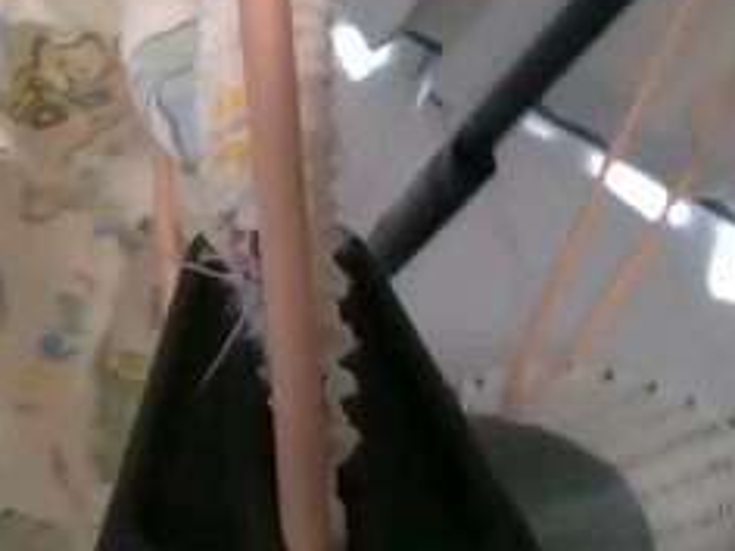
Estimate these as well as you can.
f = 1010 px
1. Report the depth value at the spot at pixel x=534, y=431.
0.99 m
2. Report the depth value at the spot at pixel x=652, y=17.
1.29 m
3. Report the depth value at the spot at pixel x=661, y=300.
1.47 m
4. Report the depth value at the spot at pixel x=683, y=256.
1.51 m
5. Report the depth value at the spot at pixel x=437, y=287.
1.37 m
